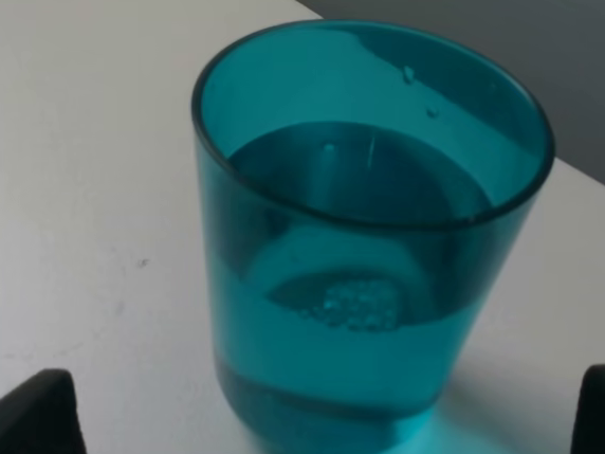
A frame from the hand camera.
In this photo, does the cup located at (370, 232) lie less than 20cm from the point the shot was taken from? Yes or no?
yes

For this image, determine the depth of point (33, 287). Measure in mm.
~208mm

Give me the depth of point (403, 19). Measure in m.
~0.478m

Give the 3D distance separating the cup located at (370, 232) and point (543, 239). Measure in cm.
~16.1cm

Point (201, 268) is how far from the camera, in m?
~0.219m

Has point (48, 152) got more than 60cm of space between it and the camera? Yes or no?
no

